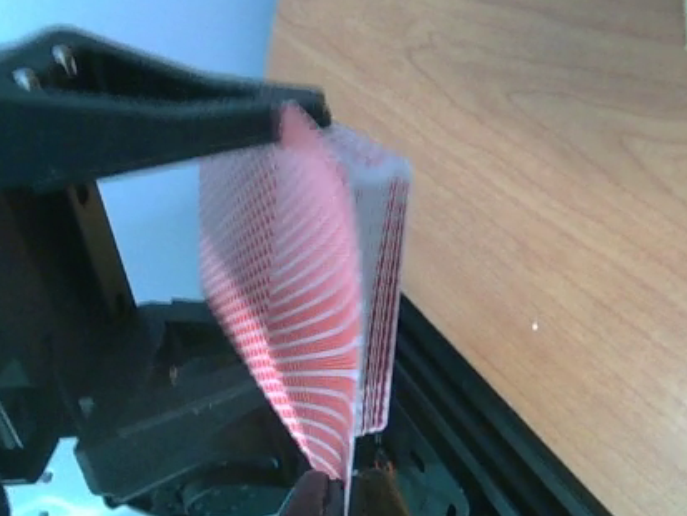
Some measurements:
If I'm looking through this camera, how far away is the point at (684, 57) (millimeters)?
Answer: ~216 millimeters
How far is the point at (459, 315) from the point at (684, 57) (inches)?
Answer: ~6.0 inches
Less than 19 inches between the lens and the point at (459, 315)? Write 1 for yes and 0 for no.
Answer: 1
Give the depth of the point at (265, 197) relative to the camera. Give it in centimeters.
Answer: ~15.5 centimeters
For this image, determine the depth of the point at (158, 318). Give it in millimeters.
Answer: ~209 millimeters
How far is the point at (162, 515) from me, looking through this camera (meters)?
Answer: ~0.316 meters
